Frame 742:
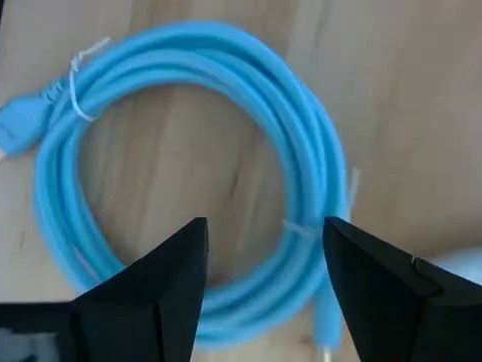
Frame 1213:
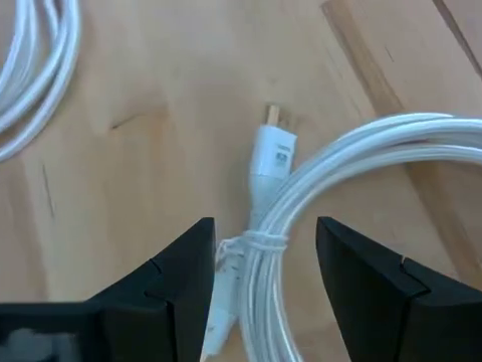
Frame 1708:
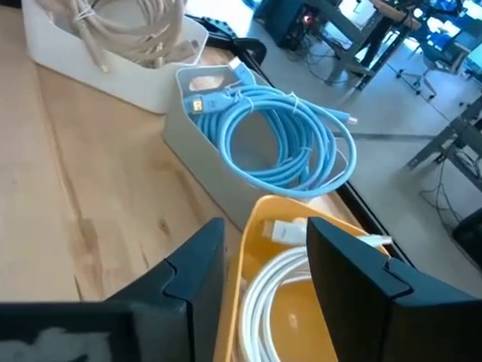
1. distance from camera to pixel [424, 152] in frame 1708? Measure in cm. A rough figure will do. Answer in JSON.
{"result_cm": 288}
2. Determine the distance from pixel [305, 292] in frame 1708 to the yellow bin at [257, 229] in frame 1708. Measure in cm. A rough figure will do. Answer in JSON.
{"result_cm": 9}
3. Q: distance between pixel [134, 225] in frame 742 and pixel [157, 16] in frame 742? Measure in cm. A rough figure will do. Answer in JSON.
{"result_cm": 10}
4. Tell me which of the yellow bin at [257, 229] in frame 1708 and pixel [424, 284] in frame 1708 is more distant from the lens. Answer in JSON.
{"result": "yellow bin at [257, 229] in frame 1708"}
